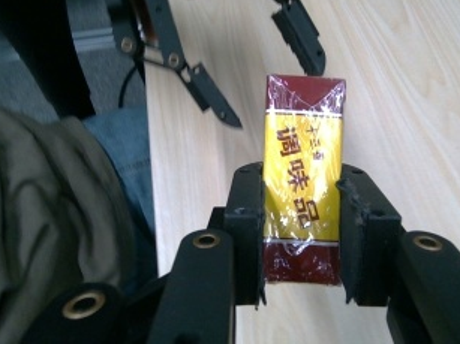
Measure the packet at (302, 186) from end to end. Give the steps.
True size ≈ 5.9 cm
Opposite edges: (299, 282), (306, 77)
Size in pixels = sqrt((306 - 299)^2 + (282 - 77)^2) = 205 px
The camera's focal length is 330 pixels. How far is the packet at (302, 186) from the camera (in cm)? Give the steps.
Depth = focal length * true size / size in pixels = 330 * 5.9 / 205 = 9.5 cm
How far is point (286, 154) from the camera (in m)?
0.095
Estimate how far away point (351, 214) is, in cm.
8.1
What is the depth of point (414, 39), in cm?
30.9
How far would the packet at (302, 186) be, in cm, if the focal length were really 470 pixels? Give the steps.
Depth = focal length * true size / size in pixels = 470 * 5.9 / 205 = 13.5 cm
